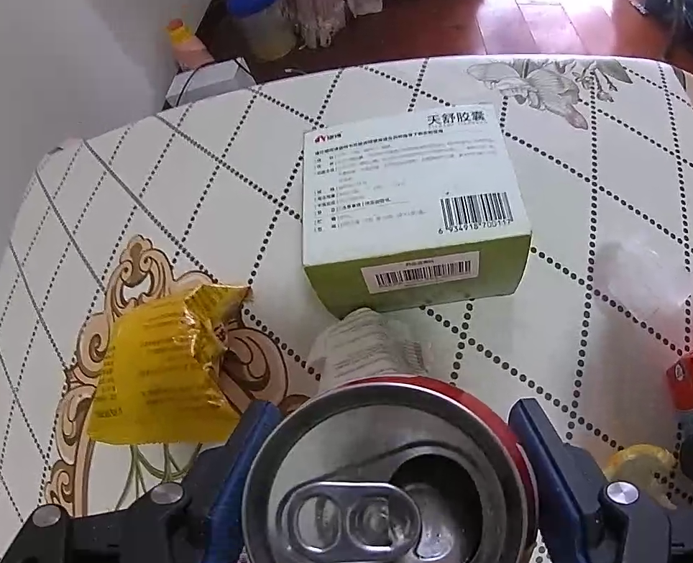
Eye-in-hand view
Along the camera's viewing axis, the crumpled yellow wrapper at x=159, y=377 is 0.17m out.
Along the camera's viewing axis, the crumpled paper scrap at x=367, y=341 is 0.18m out.
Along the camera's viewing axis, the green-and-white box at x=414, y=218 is 0.16m out.
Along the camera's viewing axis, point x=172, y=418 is 0.17m out.
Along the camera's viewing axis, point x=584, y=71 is 0.24m out.
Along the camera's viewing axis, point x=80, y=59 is 0.62m out.
